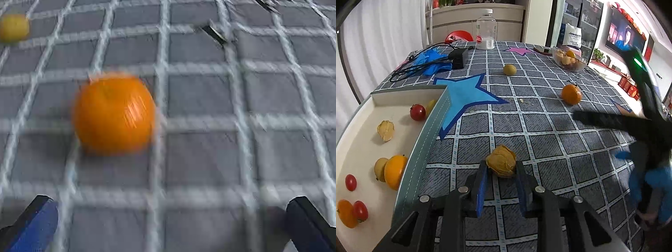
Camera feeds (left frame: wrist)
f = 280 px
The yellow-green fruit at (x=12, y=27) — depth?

18cm

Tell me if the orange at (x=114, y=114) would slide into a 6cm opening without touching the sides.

yes

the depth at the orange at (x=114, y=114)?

11cm

